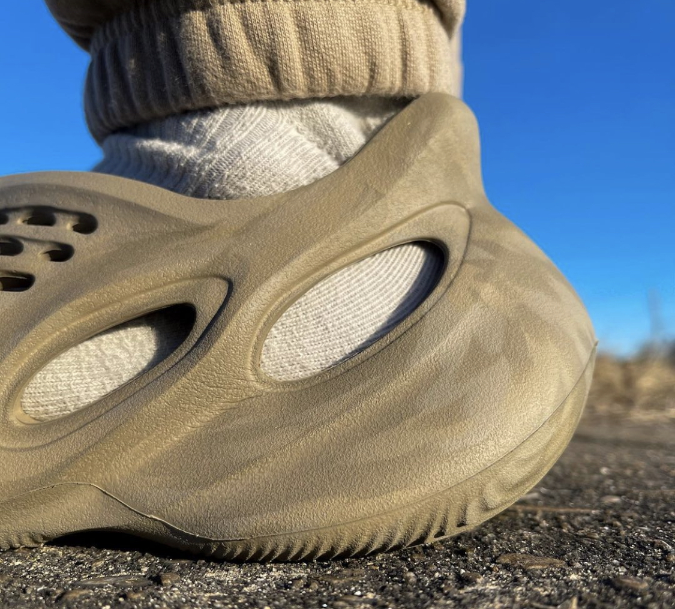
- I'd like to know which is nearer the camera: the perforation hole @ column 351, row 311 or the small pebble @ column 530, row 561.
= small pebble
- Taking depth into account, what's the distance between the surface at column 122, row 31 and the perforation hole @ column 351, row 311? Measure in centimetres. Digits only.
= 10.6
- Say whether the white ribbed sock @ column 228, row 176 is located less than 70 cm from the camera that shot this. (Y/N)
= Y
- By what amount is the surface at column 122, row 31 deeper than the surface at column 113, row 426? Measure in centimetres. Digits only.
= 5.3
